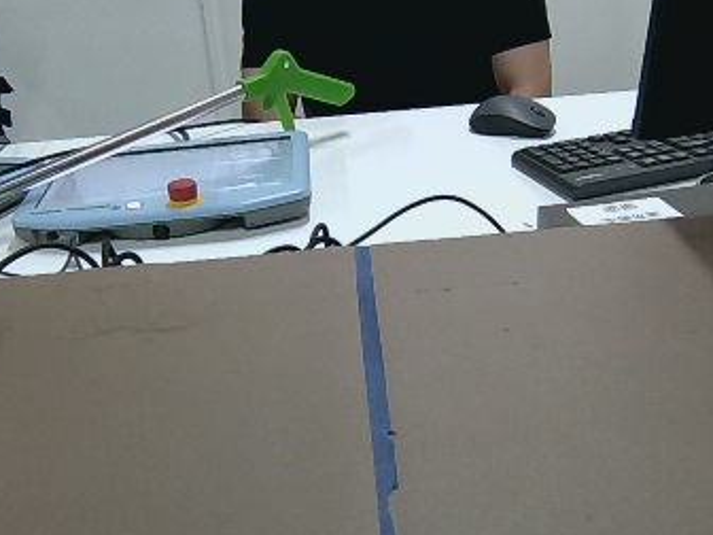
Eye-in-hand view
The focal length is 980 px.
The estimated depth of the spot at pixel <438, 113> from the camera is 1.3 m.
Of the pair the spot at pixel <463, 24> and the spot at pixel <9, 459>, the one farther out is the spot at pixel <463, 24>.
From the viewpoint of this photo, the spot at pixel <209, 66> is 2.5 m away.
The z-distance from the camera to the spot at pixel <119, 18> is 2.5 m.
